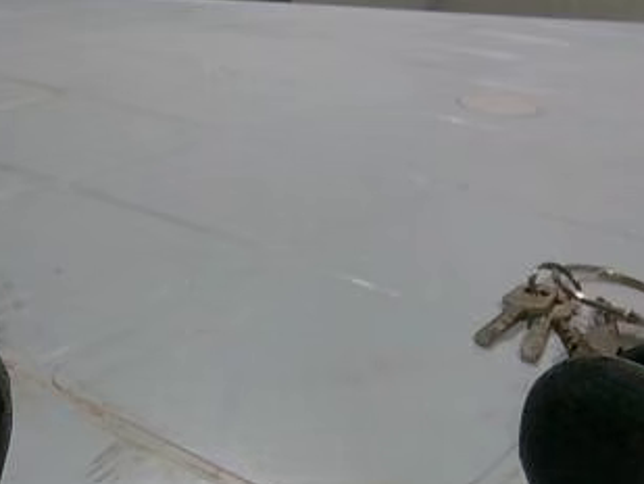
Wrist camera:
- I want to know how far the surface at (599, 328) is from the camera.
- Approx. 281 millimeters
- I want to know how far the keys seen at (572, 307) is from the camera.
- Approx. 292 millimeters
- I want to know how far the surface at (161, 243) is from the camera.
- Approx. 314 millimeters
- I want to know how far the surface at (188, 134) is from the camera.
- Approx. 442 millimeters
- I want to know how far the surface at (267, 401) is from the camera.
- Approx. 228 millimeters
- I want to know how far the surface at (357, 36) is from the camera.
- Approx. 729 millimeters
